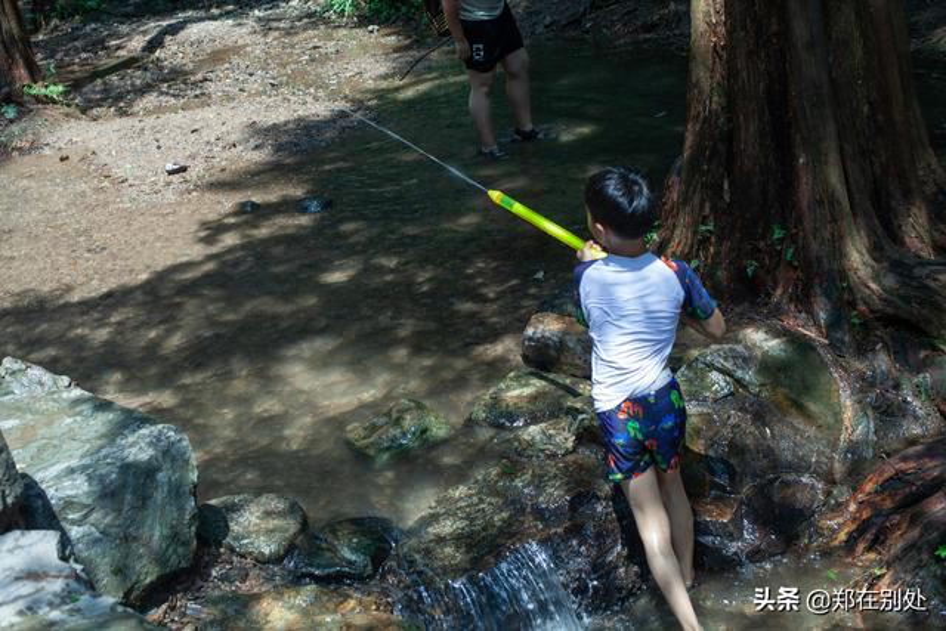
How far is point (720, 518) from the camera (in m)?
4.32
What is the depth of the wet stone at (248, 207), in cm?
787.1
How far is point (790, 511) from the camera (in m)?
4.45
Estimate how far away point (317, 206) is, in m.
7.66
